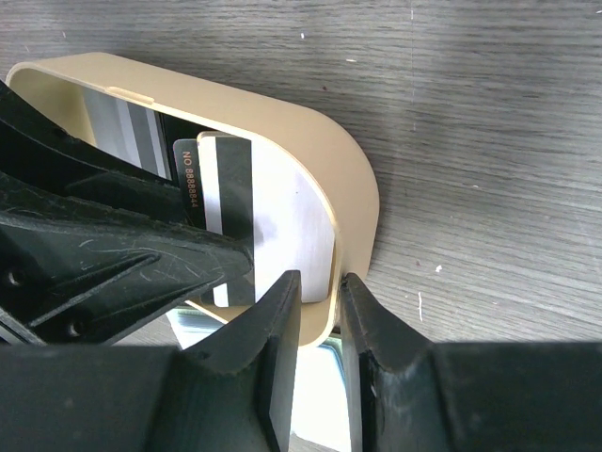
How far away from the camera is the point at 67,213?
13.5cm

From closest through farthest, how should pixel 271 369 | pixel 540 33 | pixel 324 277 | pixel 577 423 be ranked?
1. pixel 577 423
2. pixel 271 369
3. pixel 540 33
4. pixel 324 277

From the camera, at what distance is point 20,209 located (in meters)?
0.126

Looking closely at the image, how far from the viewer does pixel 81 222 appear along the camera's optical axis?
136 mm

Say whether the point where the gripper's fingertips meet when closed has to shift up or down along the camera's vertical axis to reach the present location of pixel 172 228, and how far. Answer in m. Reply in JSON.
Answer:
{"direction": "up", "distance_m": 0.019}

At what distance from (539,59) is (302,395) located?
0.730 ft

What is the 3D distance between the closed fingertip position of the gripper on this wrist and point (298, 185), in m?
0.036

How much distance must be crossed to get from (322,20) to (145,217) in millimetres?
95

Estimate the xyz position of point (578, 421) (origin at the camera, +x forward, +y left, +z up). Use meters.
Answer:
(0.028, -0.021, -0.014)

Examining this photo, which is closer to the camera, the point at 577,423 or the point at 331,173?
the point at 577,423

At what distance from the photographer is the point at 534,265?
0.476 feet

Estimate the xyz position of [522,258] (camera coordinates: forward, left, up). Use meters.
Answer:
(0.147, -0.083, -0.012)

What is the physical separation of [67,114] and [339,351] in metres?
0.194

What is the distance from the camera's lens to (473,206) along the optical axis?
14.8 cm

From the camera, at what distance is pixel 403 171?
157 millimetres

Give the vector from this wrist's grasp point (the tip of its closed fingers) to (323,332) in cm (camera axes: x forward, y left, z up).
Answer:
(1.0, -0.2, -2.2)

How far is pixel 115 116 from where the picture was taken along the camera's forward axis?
21.3cm

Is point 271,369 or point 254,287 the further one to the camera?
point 254,287

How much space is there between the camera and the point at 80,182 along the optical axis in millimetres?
158

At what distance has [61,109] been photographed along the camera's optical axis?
219mm

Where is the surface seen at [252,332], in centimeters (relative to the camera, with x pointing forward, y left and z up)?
(8.9, 1.0, -2.3)

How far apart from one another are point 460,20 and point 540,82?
0.102ft

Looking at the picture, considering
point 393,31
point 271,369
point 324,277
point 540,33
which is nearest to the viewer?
point 271,369

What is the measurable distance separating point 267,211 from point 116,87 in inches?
2.93

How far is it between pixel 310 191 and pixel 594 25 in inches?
3.84

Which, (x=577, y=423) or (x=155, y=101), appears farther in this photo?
(x=155, y=101)

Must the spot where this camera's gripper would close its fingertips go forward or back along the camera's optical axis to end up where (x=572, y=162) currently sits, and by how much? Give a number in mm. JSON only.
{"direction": "back", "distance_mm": 26}
